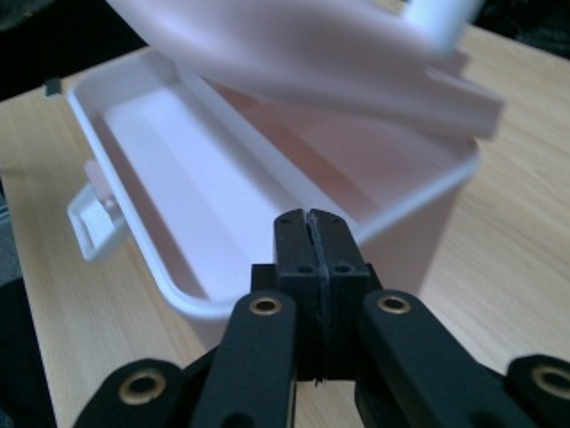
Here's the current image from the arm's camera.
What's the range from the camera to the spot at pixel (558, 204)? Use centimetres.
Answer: 32.0
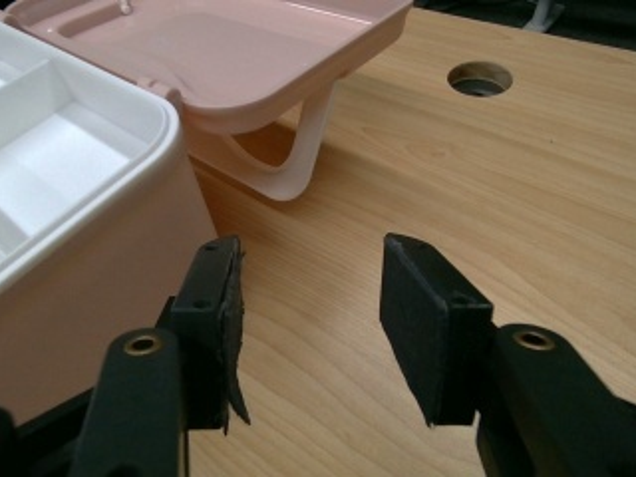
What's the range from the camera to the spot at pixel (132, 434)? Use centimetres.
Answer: 4.9
